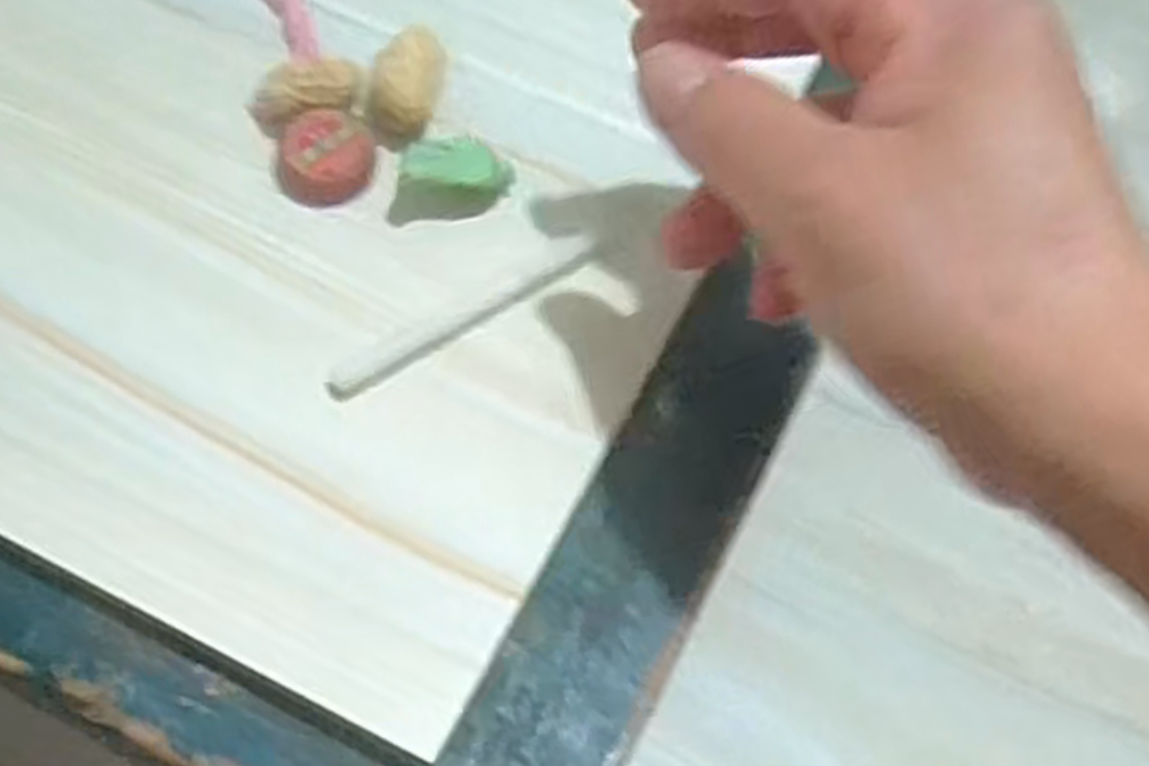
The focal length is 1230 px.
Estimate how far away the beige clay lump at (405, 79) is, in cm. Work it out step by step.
Endpoints: (425, 26), (383, 143)
Physical size ≈ 3.3 cm
Apparent size = √((425 − 383)² + (143 − 26)²) = 124 px
Depth = focal length × physical size ÷ apparent size = 1230 × 3.3 ÷ 124 = 32.7 cm
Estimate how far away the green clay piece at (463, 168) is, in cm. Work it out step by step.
Endpoints: (400, 154), (513, 170)
Physical size ≈ 2.9 cm
Apparent size = √((513 − 400)² + (170 − 154)²) = 114 px
Depth = focal length × physical size ÷ apparent size = 1230 × 2.9 ÷ 114 = 31.3 cm
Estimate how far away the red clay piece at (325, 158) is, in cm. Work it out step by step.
Endpoints: (273, 158), (377, 158)
Physical size ≈ 2.7 cm
Apparent size = 377 − 273 = 104 px
Depth = focal length × physical size ÷ apparent size = 1230 × 2.7 ÷ 104 = 31.9 cm
